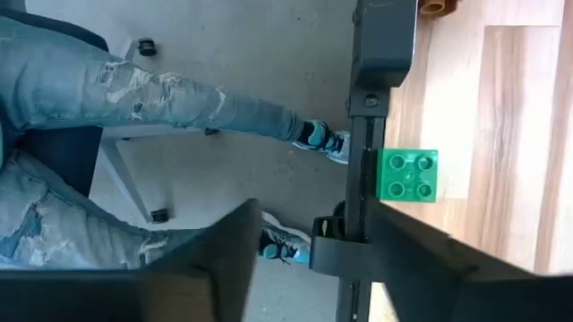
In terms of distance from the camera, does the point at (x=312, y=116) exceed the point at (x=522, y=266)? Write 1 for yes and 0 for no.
1
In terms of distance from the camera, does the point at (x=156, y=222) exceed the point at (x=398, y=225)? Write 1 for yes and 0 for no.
1
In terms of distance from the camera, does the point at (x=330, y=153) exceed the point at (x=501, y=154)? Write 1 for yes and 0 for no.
1
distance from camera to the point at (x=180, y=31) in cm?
102.1
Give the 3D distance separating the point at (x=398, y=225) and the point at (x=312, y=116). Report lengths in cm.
91.2
